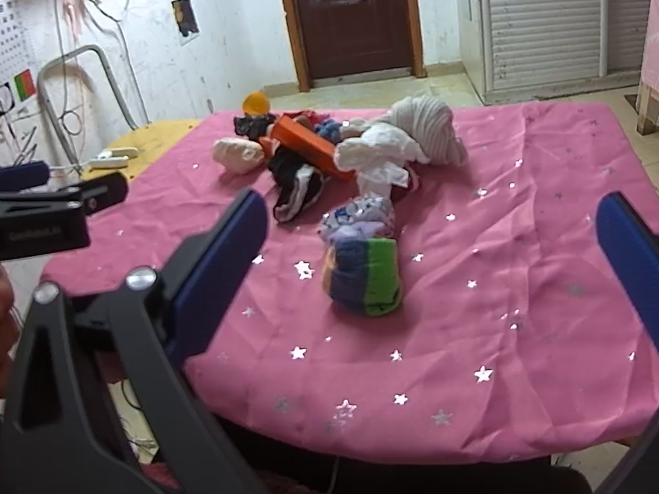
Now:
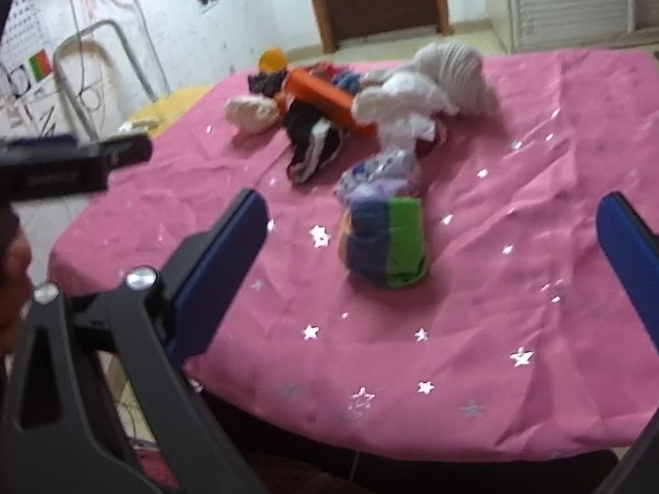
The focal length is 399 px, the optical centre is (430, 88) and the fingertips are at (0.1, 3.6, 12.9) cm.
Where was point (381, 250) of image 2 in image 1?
[360, 283]
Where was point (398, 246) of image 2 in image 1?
[375, 280]
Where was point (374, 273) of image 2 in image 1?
[354, 303]
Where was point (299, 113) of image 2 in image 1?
[284, 158]
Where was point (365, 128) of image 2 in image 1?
[345, 174]
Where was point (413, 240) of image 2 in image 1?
[389, 275]
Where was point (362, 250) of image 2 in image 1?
[344, 283]
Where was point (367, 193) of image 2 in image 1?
[348, 234]
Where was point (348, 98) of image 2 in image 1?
[330, 147]
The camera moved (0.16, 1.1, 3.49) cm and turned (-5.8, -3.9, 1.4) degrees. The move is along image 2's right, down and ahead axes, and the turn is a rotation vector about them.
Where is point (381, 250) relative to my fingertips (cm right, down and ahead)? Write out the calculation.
Match in image 1: (360, 283)
Lens distortion: too large to triangulate
Depth by eye ≈ 20.0 cm
Right of the camera ≈ -2.7 cm
Down from the camera ≈ 8.7 cm
Offset = (right, down, depth) - fingertips = (-2.7, 8.7, 20.0) - (0.1, 3.6, 12.9) = (-2.8, 5.1, 7.1) cm
If I closed now, would that point be between the fingertips? no
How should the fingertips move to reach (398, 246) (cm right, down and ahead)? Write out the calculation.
Match in image 1: (375, 280)
Lens distortion: too large to triangulate
Depth by eye ≈ 20.1 cm
Right of the camera ≈ -1.8 cm
Down from the camera ≈ 8.5 cm
Offset = (right, down, depth) - fingertips = (-1.8, 8.5, 20.1) - (0.1, 3.6, 12.9) = (-1.9, 4.9, 7.2) cm
If I closed now, would that point be between the fingertips? no
